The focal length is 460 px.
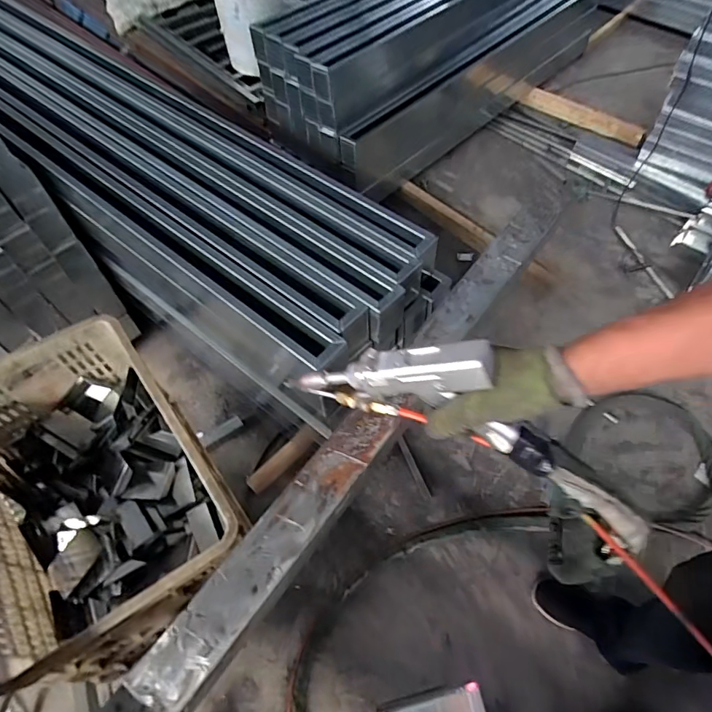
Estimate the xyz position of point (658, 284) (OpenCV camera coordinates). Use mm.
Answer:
(1144, -261, 1676)

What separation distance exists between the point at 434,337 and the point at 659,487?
991 millimetres

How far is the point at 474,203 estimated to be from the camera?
6.864ft

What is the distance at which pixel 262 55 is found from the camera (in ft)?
5.62

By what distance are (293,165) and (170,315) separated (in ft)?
1.72

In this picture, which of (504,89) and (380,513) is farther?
(504,89)

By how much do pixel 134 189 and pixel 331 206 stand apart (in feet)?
1.43

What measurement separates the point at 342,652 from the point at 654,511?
96.4 centimetres

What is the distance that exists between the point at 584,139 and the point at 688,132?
17.57 inches

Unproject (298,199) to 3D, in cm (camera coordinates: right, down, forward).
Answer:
(-11.9, -33.6, 105.6)

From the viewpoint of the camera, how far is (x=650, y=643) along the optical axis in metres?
0.77

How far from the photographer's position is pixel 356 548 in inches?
46.37

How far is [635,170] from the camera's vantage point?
2.04 m

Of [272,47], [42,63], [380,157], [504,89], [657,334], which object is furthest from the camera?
[504,89]

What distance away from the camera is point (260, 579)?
0.61m

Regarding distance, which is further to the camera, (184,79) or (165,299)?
(184,79)

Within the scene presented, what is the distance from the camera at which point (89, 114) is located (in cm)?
124.8

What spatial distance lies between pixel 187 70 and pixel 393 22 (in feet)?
3.85

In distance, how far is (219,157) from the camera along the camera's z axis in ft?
3.75

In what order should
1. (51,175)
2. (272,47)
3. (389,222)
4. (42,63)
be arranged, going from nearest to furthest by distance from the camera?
1. (389,222)
2. (51,175)
3. (42,63)
4. (272,47)

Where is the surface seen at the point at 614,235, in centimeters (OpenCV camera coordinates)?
(110.7, -50.0, 192.7)

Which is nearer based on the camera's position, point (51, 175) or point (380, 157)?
point (51, 175)

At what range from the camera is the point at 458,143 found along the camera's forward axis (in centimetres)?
219.8
